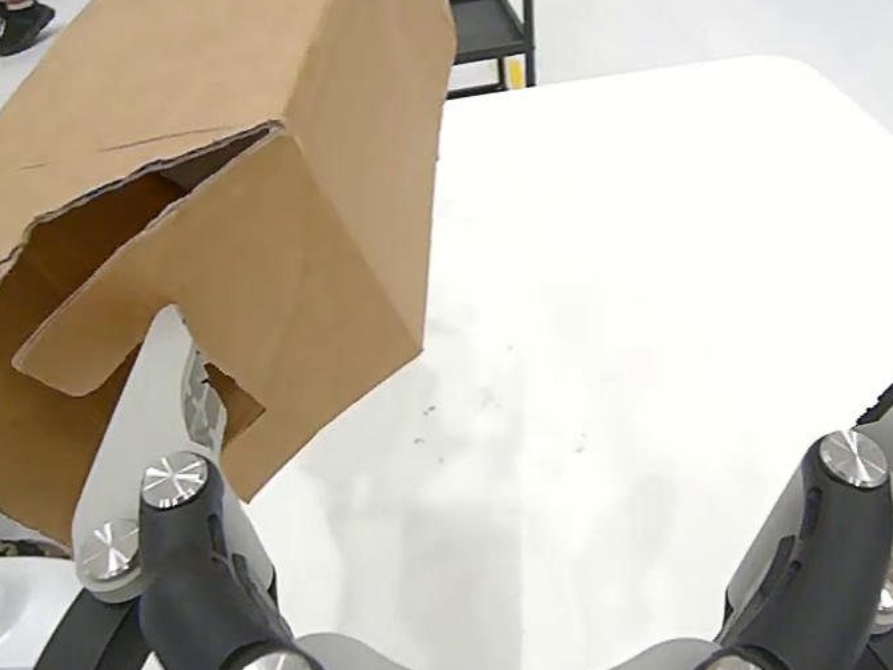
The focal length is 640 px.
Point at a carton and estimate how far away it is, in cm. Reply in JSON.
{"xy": [226, 137], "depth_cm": 12.1}
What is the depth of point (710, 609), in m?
0.298
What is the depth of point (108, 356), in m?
0.127
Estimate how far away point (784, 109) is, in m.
0.583
